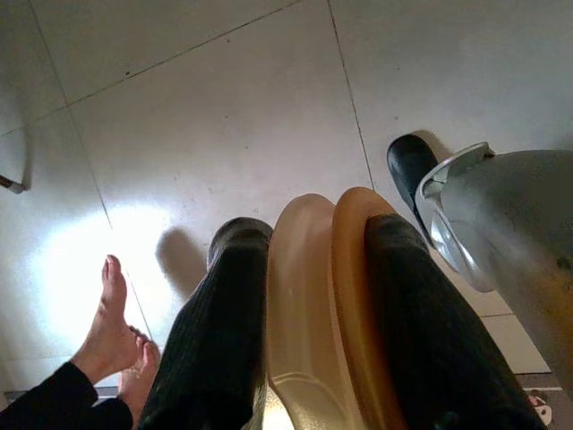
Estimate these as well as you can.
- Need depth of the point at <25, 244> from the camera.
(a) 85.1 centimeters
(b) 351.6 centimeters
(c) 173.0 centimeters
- a
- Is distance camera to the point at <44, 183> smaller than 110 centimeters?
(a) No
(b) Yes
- b
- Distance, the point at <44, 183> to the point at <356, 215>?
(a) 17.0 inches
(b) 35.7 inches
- b
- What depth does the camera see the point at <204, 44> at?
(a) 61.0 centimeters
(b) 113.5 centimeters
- a
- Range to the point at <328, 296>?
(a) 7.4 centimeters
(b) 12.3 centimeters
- a
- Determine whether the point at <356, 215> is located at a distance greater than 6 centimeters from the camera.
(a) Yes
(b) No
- a
